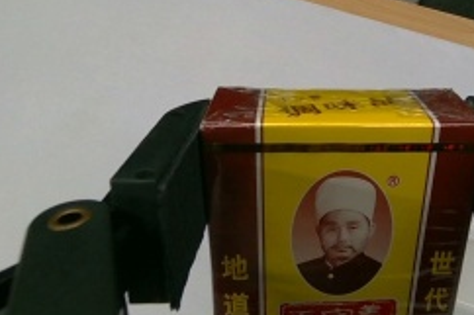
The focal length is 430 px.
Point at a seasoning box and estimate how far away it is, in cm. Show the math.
Position in the image: (341, 167)
Opposite edges: (210, 210), (471, 210)
Span in the image = 471 - 210 = 261 px
True span ≈ 5.4 cm
Depth = focal length * true span / span in the image = 430 * 5.4 / 261 = 8.9 cm
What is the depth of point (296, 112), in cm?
8.8
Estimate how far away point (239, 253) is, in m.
0.090
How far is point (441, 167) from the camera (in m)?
0.087
